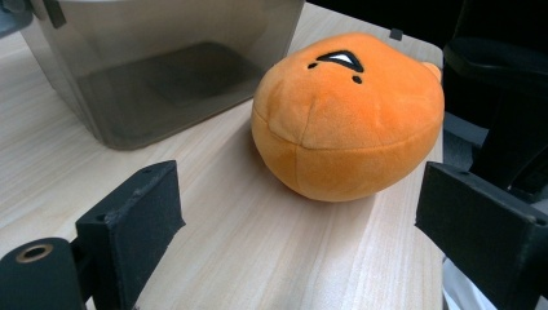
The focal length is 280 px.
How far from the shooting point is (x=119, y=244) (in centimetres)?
6.2

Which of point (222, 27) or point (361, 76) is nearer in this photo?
point (361, 76)

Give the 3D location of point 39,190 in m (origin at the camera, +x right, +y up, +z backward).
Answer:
(-0.158, -0.024, -0.187)

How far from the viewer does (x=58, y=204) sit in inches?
7.17

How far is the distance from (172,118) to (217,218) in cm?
9.3

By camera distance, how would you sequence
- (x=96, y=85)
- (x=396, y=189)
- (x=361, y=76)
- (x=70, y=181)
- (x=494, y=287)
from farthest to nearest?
(x=396, y=189) > (x=70, y=181) > (x=96, y=85) > (x=361, y=76) > (x=494, y=287)

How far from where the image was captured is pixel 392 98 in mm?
152

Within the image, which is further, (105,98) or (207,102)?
(207,102)

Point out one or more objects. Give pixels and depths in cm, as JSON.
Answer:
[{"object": "plush", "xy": [348, 116], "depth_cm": 14.6}]

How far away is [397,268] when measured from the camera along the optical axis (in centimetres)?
18.9

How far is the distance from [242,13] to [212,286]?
0.624 feet

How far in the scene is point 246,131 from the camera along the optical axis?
260mm

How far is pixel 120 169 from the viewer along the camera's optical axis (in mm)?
208

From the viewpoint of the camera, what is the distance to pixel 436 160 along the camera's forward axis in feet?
0.895

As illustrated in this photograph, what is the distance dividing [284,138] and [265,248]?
77 mm

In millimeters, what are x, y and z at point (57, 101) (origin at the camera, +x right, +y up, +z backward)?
(-193, 48, -248)

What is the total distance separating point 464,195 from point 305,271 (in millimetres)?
122

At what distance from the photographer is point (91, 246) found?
6.1 cm
